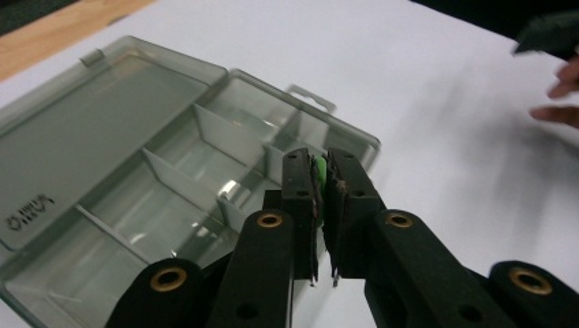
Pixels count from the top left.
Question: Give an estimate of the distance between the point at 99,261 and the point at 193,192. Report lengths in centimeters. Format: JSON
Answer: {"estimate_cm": 7.3}

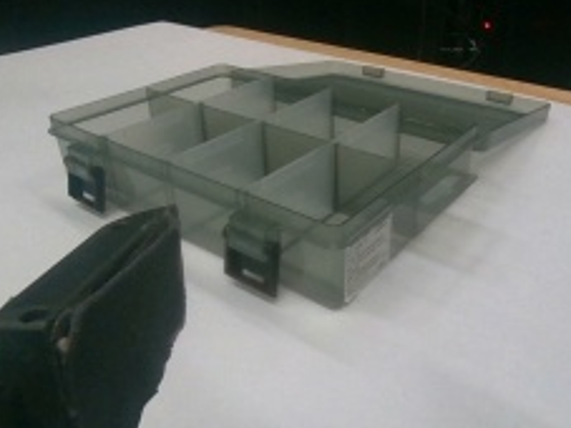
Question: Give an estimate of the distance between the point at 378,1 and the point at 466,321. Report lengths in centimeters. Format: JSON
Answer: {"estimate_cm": 154.4}

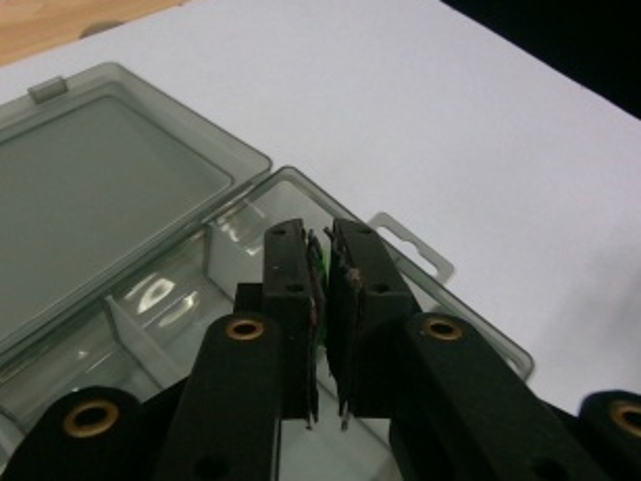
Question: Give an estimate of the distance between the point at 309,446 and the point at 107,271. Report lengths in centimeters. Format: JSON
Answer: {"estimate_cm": 11.1}

